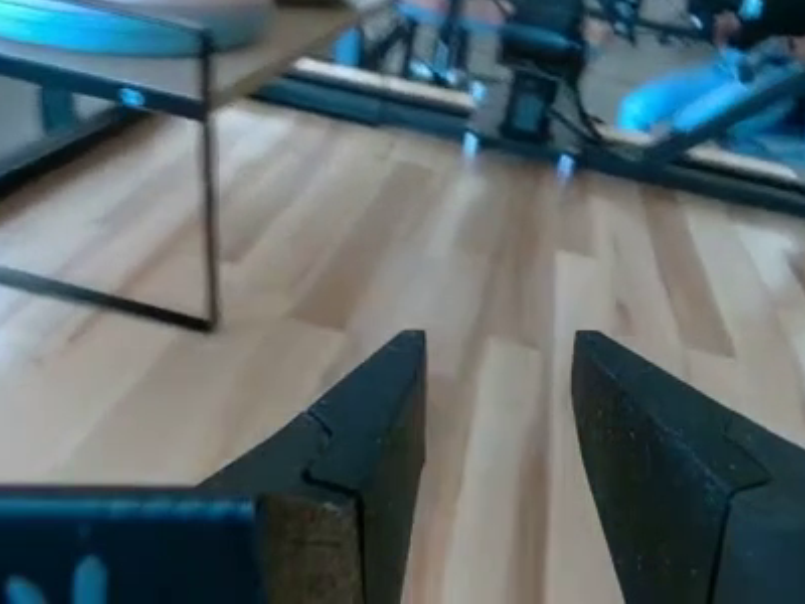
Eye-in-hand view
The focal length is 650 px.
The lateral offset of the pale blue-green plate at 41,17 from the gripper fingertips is 209 mm to the left.
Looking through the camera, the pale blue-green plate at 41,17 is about 313 mm away.
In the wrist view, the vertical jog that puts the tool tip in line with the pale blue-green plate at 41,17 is 53 mm up.
